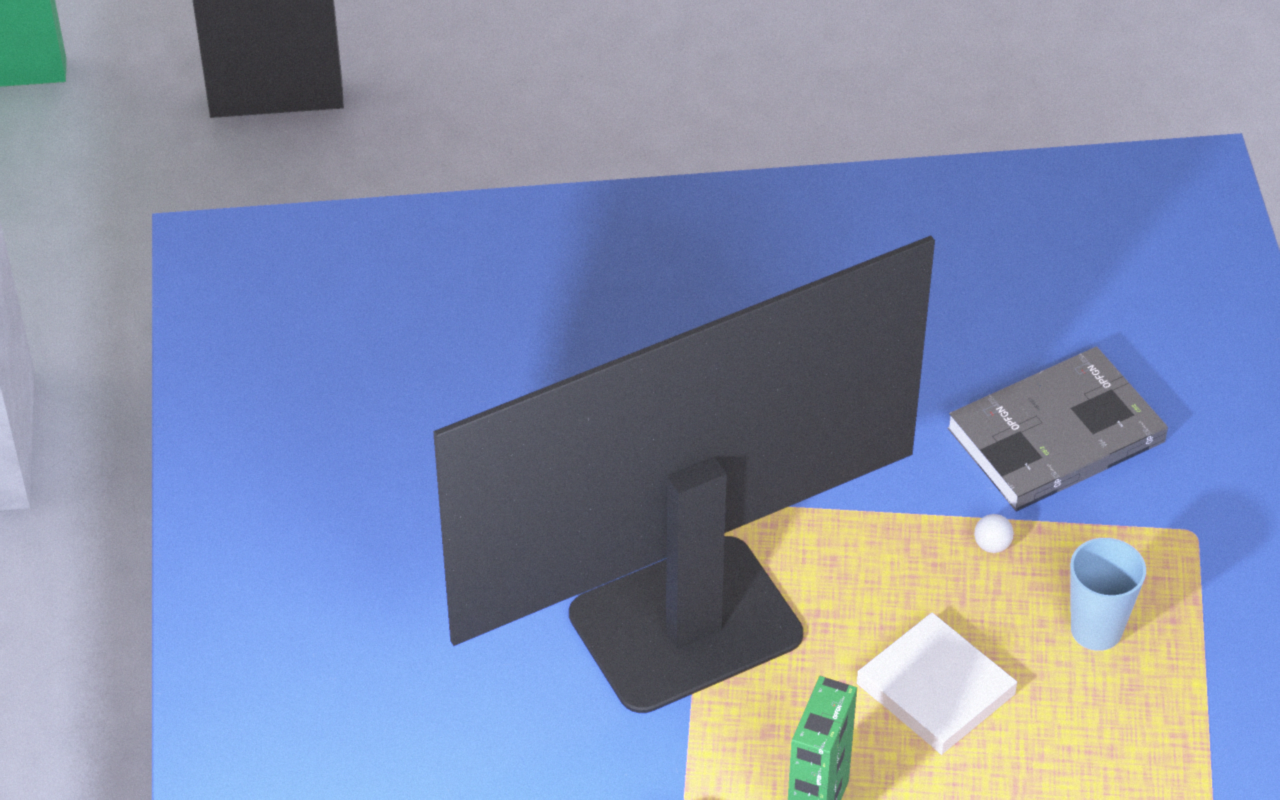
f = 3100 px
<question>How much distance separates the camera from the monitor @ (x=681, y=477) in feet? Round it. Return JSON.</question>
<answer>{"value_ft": 10}</answer>
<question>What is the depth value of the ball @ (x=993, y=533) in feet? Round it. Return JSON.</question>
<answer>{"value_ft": 11}</answer>
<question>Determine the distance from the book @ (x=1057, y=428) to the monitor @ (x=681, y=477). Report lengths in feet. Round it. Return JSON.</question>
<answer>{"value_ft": 2}</answer>
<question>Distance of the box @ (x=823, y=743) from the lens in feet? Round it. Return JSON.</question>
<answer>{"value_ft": 10}</answer>
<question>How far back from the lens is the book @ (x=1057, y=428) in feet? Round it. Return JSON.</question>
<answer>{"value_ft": 12}</answer>
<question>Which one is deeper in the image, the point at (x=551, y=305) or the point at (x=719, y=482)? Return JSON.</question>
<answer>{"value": "point at (x=551, y=305)"}</answer>
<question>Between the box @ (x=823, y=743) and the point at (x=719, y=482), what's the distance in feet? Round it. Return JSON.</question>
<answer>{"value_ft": 1}</answer>
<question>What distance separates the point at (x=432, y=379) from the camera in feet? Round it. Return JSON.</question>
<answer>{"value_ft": 12}</answer>
